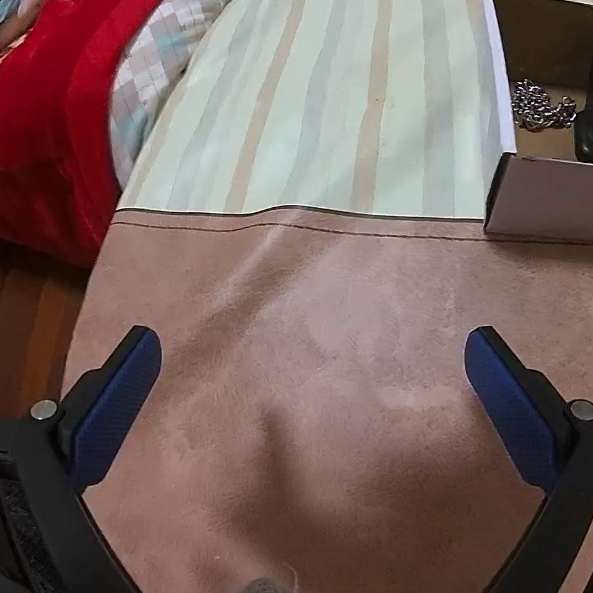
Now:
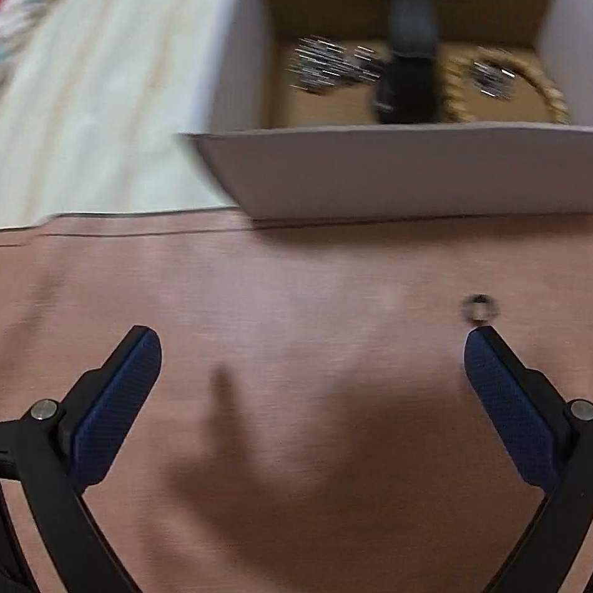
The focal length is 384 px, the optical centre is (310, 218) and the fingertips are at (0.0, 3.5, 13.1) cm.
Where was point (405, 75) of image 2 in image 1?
out of view
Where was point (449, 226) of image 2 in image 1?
out of view
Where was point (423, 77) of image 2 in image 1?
out of view
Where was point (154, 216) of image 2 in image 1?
[394, 220]
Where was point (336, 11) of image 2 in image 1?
[539, 60]
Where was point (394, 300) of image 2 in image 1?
out of view
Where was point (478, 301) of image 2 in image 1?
out of view
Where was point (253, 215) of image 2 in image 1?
[491, 228]
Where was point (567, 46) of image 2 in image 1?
out of view
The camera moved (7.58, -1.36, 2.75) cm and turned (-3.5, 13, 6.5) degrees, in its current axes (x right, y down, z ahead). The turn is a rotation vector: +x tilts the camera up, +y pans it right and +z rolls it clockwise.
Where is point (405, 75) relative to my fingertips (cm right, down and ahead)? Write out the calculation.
Same point in image 1: out of view, so can't triangulate
Estimated depth ≈ 15.5 cm
Right of the camera ≈ 4.1 cm
Down from the camera ≈ -6.2 cm
From the fingertips = (right, down, depth) − fingertips = (4.1, -6.2, 15.5) − (0.0, 3.5, 13.1) = (4.1, -9.7, 2.4) cm
Would closing now pinch that exact spot? no
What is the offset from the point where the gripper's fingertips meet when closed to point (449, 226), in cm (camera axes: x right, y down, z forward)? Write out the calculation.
Same point in image 1: out of view, so can't triangulate
Estimated depth ≈ 16.5 cm
Right of the camera ≈ 6.3 cm
Down from the camera ≈ 0.3 cm
From the fingertips = (right, down, depth) − fingertips = (6.3, 0.3, 16.5) − (0.0, 3.5, 13.1) = (6.3, -3.2, 3.4) cm
Would closing now pinch that exact spot? no
